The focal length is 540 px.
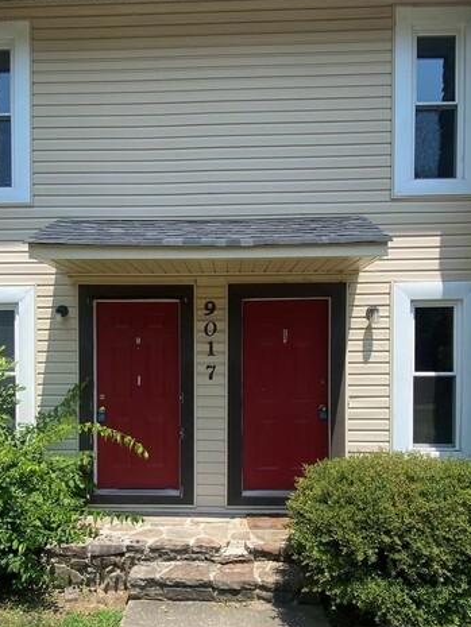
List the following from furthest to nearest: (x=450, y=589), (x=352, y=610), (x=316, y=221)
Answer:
(x=316, y=221)
(x=352, y=610)
(x=450, y=589)

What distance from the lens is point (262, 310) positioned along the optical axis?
5.78 meters

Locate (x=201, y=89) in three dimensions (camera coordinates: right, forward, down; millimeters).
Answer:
(-368, 5918, -2275)

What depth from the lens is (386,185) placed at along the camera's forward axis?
5.81m

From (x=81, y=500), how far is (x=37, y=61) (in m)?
4.54

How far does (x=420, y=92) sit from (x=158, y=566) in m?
5.27

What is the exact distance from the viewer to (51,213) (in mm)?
5796

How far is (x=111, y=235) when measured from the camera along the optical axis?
504 centimetres

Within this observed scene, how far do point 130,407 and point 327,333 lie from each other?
226 cm

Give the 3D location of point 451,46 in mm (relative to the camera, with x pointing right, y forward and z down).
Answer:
(2182, 5977, -2664)

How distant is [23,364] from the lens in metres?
5.61

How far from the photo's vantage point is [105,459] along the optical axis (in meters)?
5.65

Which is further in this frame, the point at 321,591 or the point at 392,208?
the point at 392,208

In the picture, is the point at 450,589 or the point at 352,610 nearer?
the point at 450,589

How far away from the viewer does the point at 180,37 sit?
593 centimetres

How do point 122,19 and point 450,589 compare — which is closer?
point 450,589

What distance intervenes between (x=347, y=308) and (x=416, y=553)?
2971mm

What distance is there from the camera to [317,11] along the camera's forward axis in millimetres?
5906

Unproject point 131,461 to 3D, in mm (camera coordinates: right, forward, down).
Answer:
(-1133, 5603, 1624)

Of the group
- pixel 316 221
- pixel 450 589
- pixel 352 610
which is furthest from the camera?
pixel 316 221

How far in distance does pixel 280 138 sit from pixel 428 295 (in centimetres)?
224

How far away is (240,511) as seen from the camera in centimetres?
542

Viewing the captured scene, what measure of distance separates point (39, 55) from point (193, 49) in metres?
1.61
